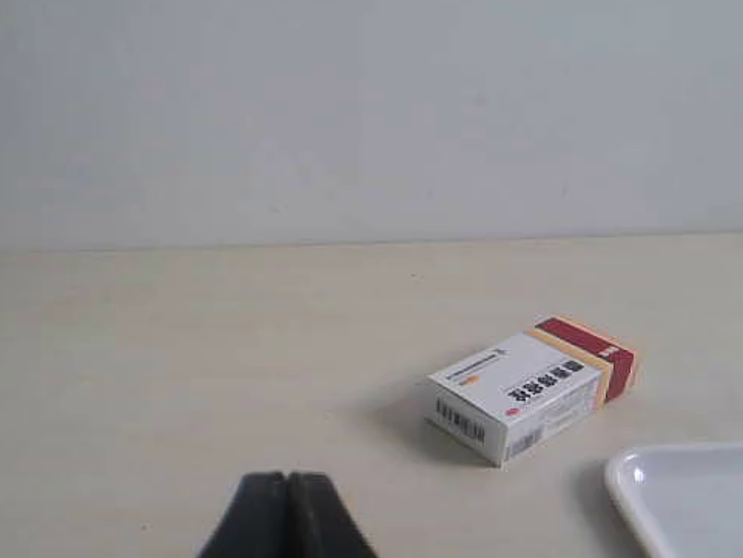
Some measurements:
Q1. i wonder if the box at (534,395) is wider than 32 mm
Answer in JSON.
A1. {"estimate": true}

